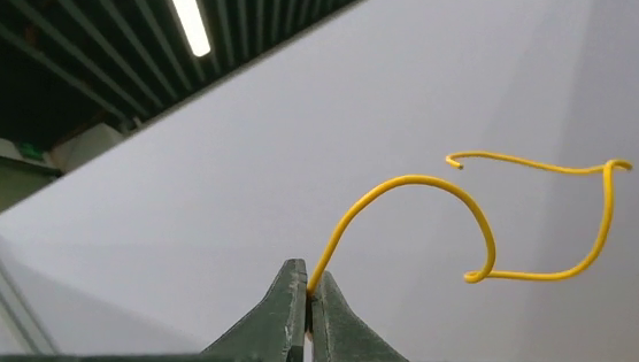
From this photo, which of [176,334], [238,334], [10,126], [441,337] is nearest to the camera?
[238,334]

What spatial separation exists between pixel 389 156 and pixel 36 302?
22.85 inches

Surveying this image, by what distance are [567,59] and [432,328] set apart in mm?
499

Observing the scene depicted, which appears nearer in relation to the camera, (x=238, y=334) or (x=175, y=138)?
(x=238, y=334)

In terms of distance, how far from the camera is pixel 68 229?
731 mm

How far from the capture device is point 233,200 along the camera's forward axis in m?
0.765

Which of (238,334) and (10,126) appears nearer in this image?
(238,334)

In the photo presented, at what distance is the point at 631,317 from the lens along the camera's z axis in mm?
828

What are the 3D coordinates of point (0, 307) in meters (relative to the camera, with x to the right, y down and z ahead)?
(-0.453, 0.179, 0.681)

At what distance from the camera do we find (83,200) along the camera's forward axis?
0.737 meters

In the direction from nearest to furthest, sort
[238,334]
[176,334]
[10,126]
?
[238,334] < [176,334] < [10,126]

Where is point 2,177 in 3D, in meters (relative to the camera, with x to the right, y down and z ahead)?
(-1.982, -0.022, 3.058)

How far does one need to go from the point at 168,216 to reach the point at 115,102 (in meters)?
3.364

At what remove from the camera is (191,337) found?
0.741 meters

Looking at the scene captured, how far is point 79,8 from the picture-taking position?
8.421 feet

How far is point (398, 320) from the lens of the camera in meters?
0.781

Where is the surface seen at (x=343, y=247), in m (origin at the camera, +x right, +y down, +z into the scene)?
(0.037, 0.106, 0.780)

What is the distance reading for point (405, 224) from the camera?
79.4 cm

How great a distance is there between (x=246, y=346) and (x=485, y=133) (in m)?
0.796

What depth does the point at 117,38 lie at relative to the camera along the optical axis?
3.037 meters

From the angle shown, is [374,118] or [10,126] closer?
[374,118]

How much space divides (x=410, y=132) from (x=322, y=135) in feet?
0.469

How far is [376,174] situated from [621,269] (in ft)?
1.480
